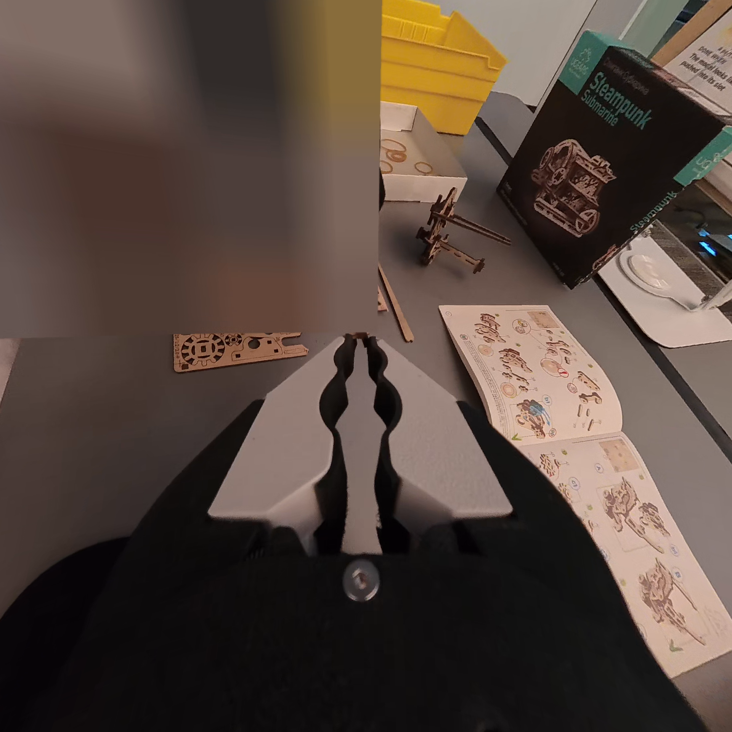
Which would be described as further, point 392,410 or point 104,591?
point 392,410

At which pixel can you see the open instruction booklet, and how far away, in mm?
[554, 396], 271 mm

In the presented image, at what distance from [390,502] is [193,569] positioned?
41mm

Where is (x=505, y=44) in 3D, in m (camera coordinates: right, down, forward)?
(1.065, -2.458, 2.347)

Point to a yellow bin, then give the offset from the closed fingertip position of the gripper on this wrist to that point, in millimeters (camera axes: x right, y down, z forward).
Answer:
(431,67), offset (94, -404, 276)

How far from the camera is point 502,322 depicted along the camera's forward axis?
0.321 meters

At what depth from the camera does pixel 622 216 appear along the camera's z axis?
310 mm

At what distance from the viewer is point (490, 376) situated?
0.878ft

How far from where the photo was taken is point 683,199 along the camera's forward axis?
8.284 feet

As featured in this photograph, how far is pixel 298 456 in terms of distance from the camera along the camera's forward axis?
0.251ft

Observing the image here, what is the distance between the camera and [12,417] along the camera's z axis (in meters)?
0.192

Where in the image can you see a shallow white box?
(424, 174)

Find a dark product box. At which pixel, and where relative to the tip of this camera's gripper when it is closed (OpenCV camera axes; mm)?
(618, 166), offset (253, -186, 153)

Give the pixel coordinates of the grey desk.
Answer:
(99, 396)

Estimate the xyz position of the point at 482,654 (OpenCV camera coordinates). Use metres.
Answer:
(0.016, 0.040, 0.043)

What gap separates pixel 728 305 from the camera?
1.845 metres

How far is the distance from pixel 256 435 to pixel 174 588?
3.6 cm

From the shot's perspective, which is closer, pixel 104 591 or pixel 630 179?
pixel 104 591

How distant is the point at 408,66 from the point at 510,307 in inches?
14.65

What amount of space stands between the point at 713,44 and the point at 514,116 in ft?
1.267

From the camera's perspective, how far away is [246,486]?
6.9 cm

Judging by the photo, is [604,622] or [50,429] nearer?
[604,622]
